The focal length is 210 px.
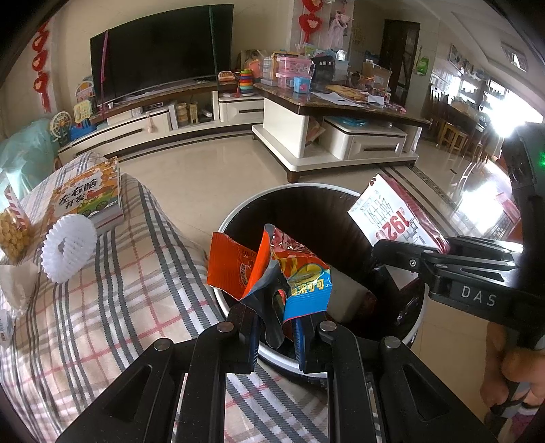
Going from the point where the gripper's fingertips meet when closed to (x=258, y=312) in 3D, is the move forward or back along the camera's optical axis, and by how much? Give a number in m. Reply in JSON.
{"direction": "back", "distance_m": 0.049}

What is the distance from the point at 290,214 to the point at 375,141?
121.6cm

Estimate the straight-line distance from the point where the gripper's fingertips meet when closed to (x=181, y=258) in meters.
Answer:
0.104

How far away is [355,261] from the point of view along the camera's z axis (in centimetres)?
26.3

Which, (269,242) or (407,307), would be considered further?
(407,307)

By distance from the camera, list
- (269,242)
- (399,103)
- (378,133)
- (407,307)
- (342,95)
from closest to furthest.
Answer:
(269,242)
(407,307)
(342,95)
(378,133)
(399,103)

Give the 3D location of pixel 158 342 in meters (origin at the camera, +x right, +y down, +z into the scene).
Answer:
(-0.045, 0.042, 0.064)

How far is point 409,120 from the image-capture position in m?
1.071

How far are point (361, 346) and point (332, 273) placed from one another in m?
0.182

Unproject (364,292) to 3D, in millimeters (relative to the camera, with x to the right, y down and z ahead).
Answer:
(107, 70, 233)

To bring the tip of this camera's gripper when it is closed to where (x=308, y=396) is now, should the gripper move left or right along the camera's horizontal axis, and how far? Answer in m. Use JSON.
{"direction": "right", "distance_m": 0.023}

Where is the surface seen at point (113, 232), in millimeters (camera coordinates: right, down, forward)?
(-195, -2, 198)

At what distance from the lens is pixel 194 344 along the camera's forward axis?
0.071 m

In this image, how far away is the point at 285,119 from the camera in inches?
41.74

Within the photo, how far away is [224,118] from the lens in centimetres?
145.8

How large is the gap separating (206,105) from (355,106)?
1.222 metres

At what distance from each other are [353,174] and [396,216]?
1222 millimetres

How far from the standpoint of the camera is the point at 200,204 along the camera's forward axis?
1.011 m

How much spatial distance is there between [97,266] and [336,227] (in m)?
0.292

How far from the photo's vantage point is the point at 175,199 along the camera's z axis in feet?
3.382

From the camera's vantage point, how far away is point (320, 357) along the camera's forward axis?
0.066m

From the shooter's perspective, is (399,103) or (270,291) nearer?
(270,291)

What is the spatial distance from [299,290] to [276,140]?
130.7cm

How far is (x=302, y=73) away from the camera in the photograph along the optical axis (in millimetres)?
937

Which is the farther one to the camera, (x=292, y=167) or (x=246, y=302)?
(x=292, y=167)

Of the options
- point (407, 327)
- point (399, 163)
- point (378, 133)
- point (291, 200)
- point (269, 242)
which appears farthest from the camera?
point (399, 163)

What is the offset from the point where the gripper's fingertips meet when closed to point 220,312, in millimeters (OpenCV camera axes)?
(-42, 25, 19)
